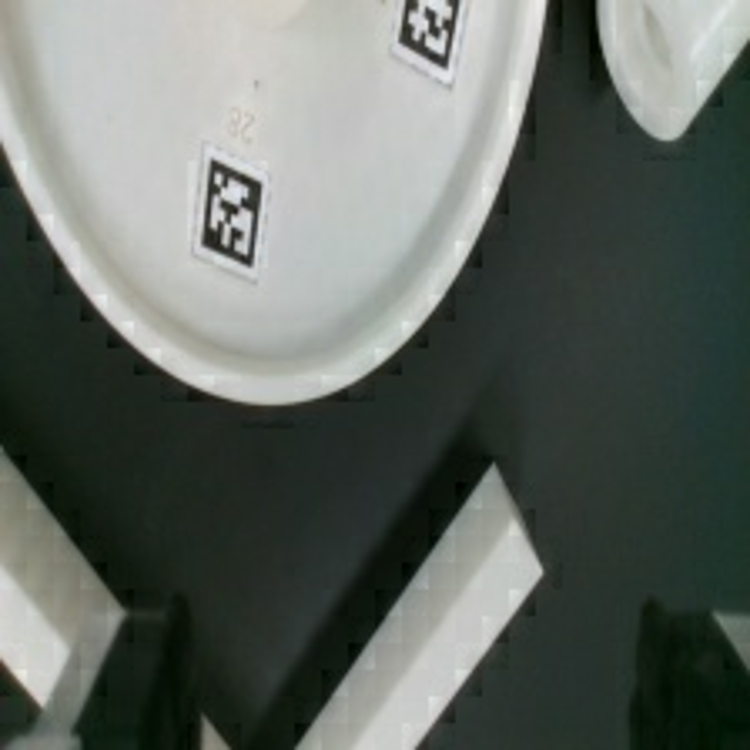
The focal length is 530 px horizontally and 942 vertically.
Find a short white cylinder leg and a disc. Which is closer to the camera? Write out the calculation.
Short white cylinder leg: at (678, 75), depth ≈ 17.6 cm
Disc: at (262, 199), depth ≈ 20.9 cm
Comparison: 17.6 < 20.9
Closer to the camera: short white cylinder leg
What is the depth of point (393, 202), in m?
0.213
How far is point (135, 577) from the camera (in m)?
0.239
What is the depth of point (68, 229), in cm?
19.7
